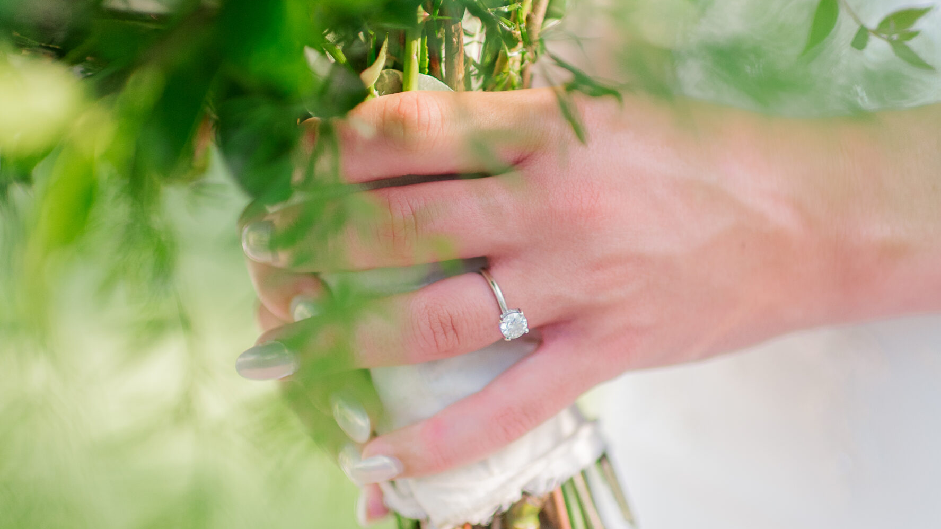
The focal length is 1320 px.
The camera's distance to the white ribbon wrap comes out to 0.363 metres.
